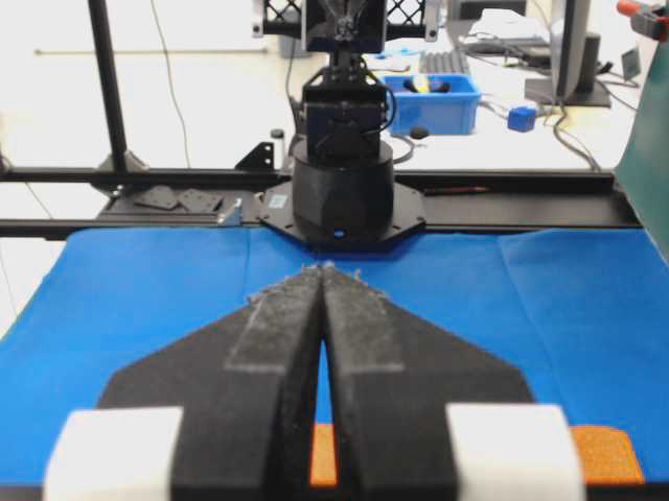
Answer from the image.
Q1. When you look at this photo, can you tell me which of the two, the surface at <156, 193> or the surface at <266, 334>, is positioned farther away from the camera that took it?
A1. the surface at <156, 193>

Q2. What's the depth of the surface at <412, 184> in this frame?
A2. approximately 1.016 meters

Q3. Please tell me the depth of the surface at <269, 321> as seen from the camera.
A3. approximately 0.112 meters

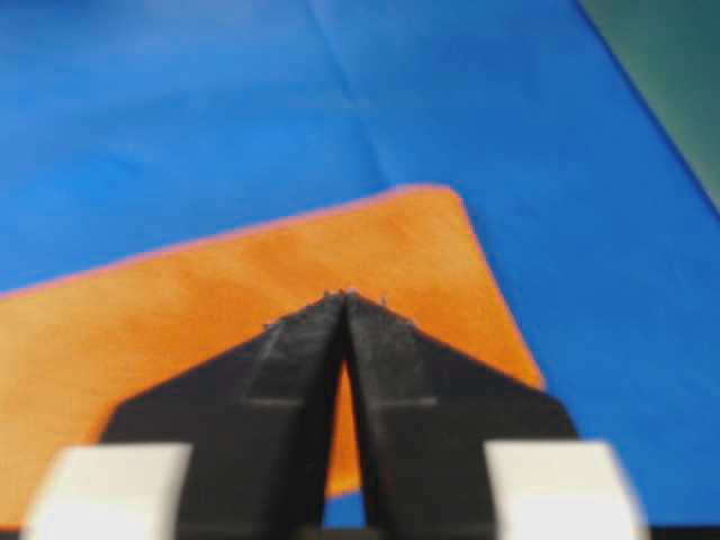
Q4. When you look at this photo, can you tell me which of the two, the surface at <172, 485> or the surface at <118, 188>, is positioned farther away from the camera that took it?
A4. the surface at <118, 188>

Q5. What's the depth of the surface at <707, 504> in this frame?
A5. approximately 0.339 meters

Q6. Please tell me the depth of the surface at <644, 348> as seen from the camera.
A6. approximately 0.382 meters

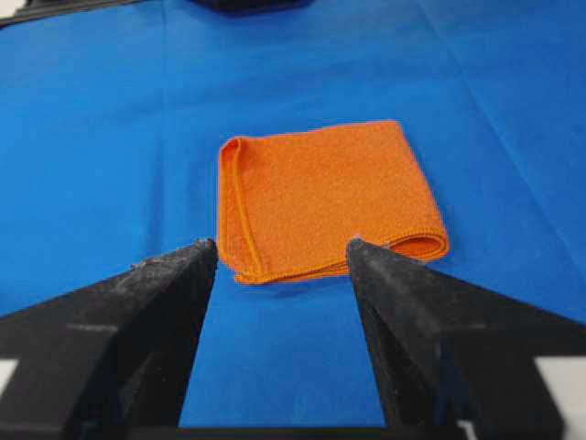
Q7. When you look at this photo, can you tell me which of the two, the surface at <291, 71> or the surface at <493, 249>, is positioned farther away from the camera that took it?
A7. the surface at <291, 71>

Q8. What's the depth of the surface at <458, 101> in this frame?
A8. approximately 0.550 meters

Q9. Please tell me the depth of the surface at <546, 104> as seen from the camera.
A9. approximately 0.531 meters

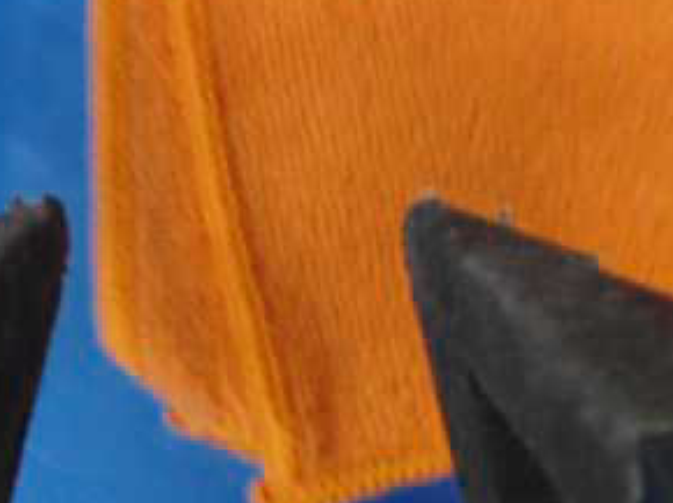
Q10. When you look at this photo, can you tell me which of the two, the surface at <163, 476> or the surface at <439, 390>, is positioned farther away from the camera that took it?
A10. the surface at <163, 476>

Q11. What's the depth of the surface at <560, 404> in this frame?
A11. approximately 0.103 meters

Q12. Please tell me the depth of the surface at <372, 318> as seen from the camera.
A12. approximately 0.261 meters

